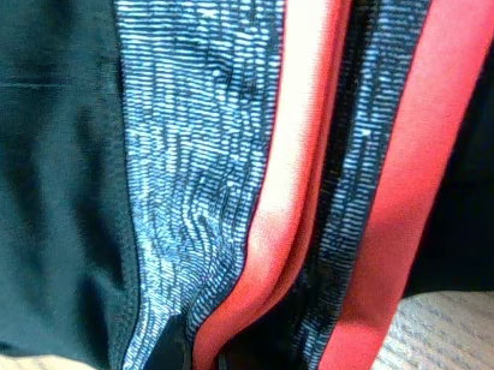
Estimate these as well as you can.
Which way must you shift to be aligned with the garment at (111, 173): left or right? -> My answer: left.
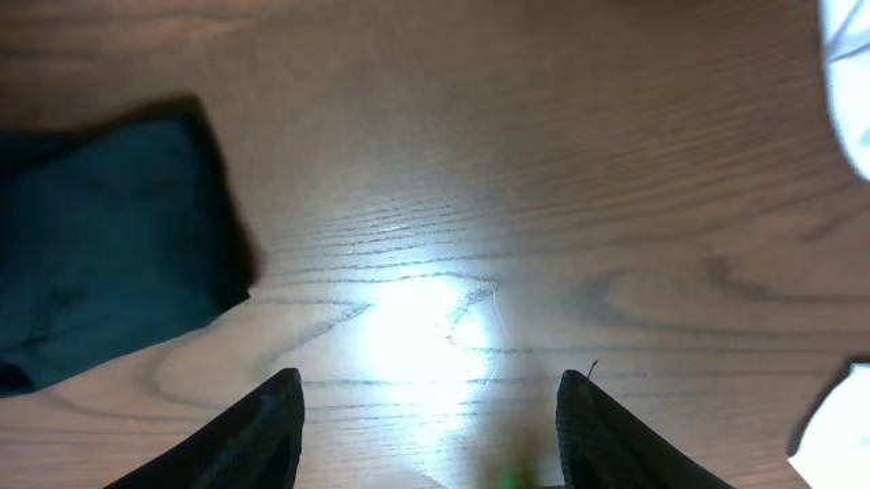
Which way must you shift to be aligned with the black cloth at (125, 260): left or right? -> My answer: left.
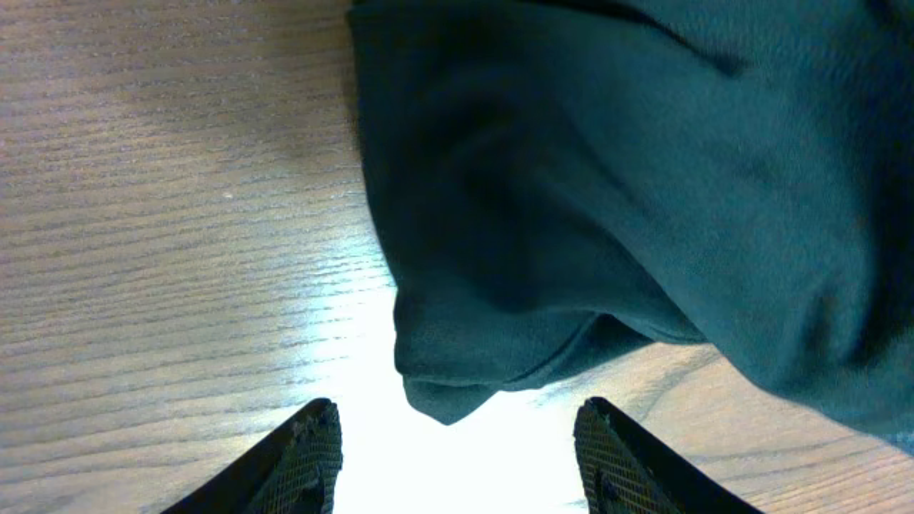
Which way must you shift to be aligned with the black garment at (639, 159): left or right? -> My answer: right.
